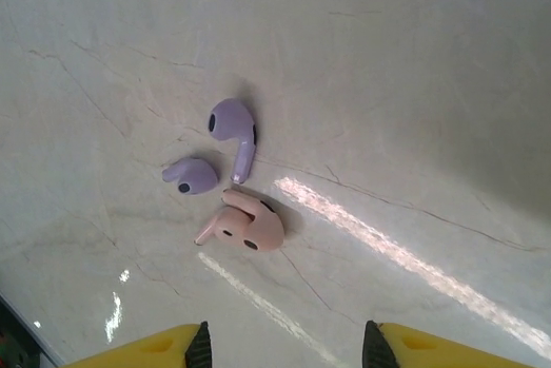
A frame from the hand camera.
To line the hand up with the lilac earbud located at [234, 127], how far left or right, and how far up or down, in cm? Digits only. Use signs: + is right and up.
[-1.8, 2.7]
Side offset from my fingertips to the pink earbud located at [248, 229], in cm? Digits only. Count right as positive.
-1.4
Tell me whether the jaws would still fall short of the pink earbud located at [248, 229] once pushed 10 centimetres along their axis. Yes or no?
no
So how far away from us is the lilac earbud located at [234, 127] in this picture, in cm? Digits only.
14.7
